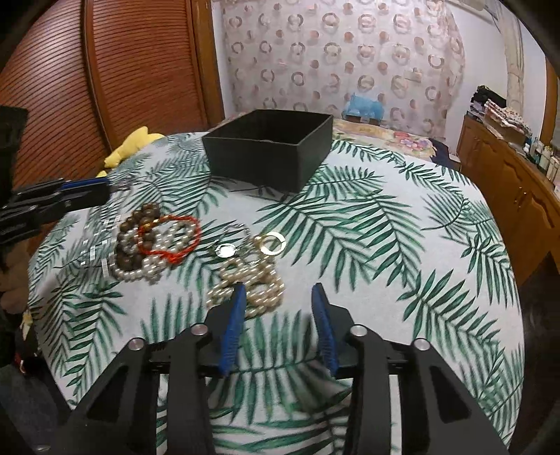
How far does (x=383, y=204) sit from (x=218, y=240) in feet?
0.559

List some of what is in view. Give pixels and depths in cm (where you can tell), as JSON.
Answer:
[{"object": "leaf-print cloth", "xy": [385, 245], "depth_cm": 17.1}, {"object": "red cord", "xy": [172, 238]}]

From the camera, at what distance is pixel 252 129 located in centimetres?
30.9

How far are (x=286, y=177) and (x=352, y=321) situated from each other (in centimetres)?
16.5

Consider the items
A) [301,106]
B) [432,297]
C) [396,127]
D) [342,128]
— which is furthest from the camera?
[301,106]

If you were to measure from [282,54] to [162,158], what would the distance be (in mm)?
1964

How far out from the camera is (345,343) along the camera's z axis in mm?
73

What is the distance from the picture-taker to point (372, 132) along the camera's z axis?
3.621 ft

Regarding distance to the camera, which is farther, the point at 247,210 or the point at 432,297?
the point at 247,210

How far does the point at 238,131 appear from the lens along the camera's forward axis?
0.285 meters

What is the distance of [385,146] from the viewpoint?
994 mm

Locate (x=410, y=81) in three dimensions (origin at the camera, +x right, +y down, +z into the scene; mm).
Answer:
(1147, -1349, 1241)

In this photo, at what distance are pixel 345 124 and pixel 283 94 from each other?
102.2cm

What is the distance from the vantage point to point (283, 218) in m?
0.203

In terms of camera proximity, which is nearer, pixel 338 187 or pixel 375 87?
pixel 338 187

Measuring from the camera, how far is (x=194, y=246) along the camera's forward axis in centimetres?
18.4

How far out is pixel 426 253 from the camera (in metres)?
0.159

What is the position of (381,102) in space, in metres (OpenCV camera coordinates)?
(0.935, -1.216, 1.522)
